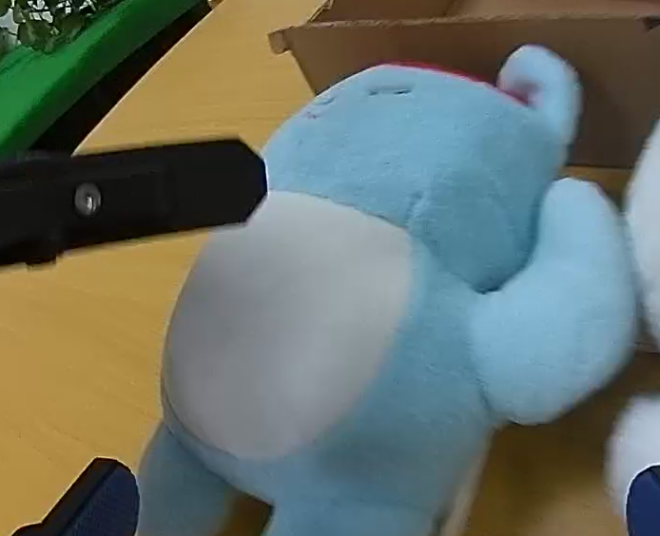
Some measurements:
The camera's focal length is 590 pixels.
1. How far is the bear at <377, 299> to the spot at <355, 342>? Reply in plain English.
About 0.5 in, straight-line.
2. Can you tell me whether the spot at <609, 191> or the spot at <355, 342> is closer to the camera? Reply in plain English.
Should be the spot at <355, 342>.
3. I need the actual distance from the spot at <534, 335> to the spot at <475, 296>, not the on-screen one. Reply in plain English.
Best guess: 0.9 in.
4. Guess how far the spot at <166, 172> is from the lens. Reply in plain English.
Looks like 4.5 in.
